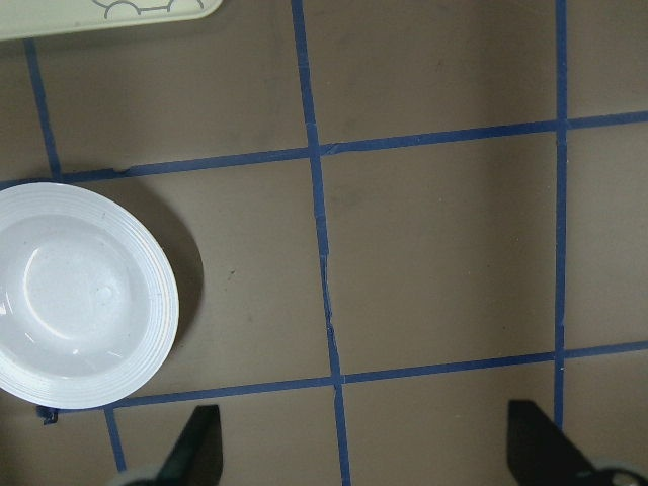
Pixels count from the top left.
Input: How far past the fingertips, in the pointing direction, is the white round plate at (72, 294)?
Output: 30.0 centimeters
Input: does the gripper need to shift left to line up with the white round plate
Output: yep
